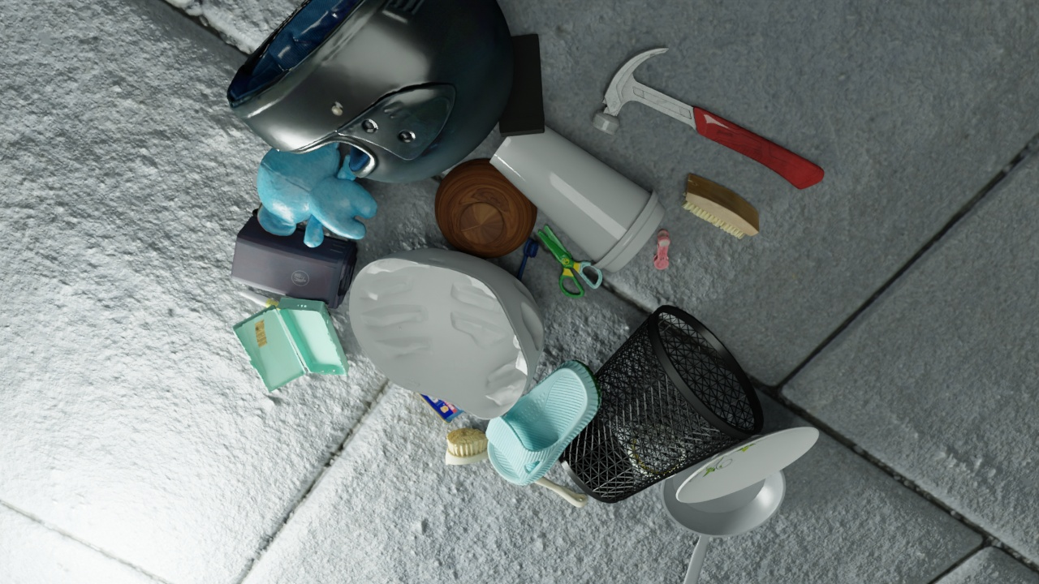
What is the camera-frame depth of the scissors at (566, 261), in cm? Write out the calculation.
Edges: (536, 232), (600, 286)
Real size across the view ≈ 12.2 cm
Apparent size = √((600 - 536)² + (286 - 232)²) = 84 px
Focal length ≈ 740 px
Distance = focal length × real size / apparent size = 740 × 12.2 / 84 = 107.5 cm
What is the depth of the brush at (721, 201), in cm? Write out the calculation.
Edges: (685, 188), (759, 227)
Real size across the view ≈ 11.6 cm
Apparent size = √((759 - 685)² + (227 - 188)²) = 84 px
Distance = focal length × real size / apparent size = 740 × 11.6 / 84 = 102.2 cm
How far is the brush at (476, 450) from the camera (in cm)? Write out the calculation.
Edges: (445, 451), (587, 498)
Real size across the view ≈ 25.0 cm
Apparent size = √((587 - 445)² + (498 - 451)²) = 150 px
Distance = focal length × real size / apparent size = 740 × 25.0 / 150 = 123.3 cm
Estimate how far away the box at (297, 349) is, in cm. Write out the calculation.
Edges: (283, 297), (314, 373)
Real size across the view ≈ 12.3 cm
Apparent size = √((314 - 283)² + (373 - 297)²) = 82 px
Distance = focal length × real size / apparent size = 740 × 12.3 / 82 = 111.0 cm
